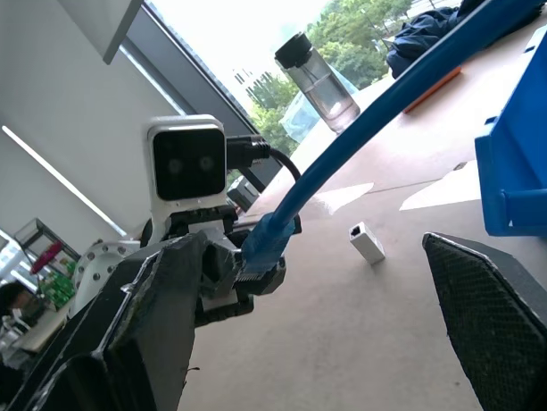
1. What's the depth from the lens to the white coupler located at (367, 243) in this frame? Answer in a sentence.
Measured from the camera, the white coupler located at (367, 243) is 31.0 centimeters away.
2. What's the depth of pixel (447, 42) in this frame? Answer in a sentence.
Measured from the camera, pixel (447, 42) is 6.1 centimeters away.
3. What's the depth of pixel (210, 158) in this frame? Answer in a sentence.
Measured from the camera, pixel (210, 158) is 20.2 centimeters away.
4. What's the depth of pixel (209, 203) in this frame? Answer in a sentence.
Measured from the camera, pixel (209, 203) is 21.4 centimeters away.
